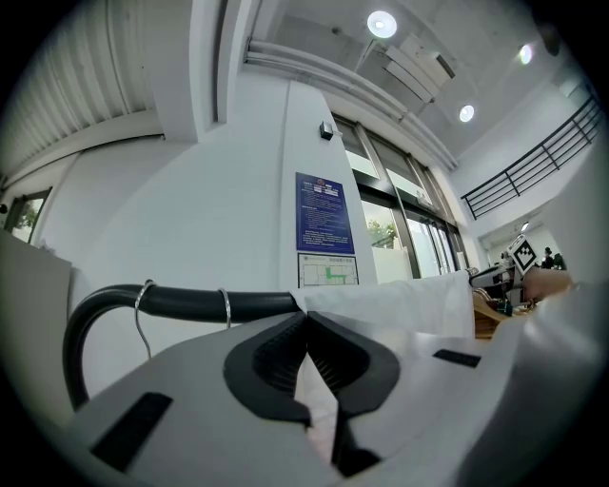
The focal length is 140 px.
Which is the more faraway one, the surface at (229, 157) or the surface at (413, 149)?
The surface at (413, 149)
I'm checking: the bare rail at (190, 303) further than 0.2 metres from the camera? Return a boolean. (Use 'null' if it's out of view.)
False
